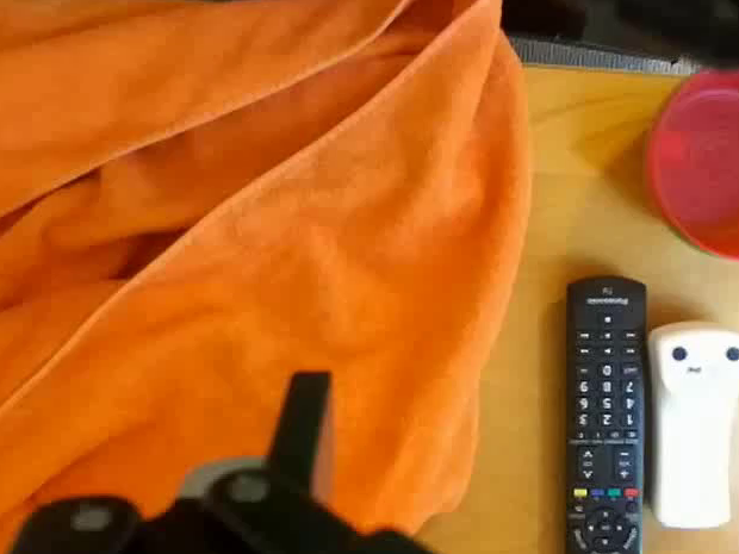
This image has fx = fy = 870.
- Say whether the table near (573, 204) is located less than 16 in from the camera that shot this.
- No
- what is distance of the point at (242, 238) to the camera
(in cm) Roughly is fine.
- 55 cm
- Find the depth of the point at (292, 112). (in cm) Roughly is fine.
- 57 cm
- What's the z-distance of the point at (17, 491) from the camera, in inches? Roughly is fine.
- 21 in
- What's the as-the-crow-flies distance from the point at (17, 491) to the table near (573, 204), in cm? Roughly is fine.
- 39 cm
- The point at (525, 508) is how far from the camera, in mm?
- 574 mm
